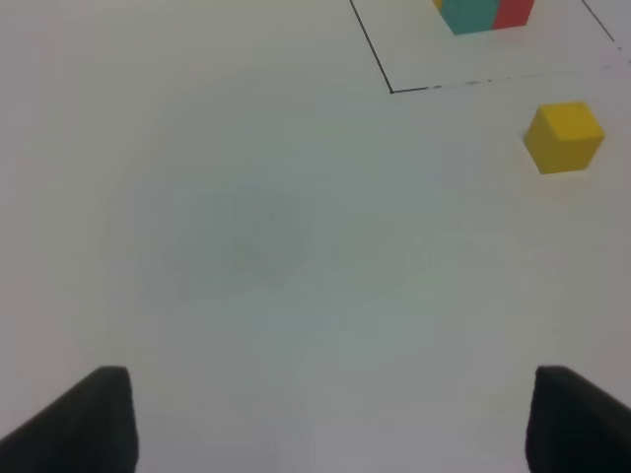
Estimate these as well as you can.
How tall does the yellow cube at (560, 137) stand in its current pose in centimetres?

I'd say 4.0 cm.

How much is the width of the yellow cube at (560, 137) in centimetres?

Around 6.2 cm, I'd say.

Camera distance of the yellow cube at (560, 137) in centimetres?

Its depth is about 45.9 cm.

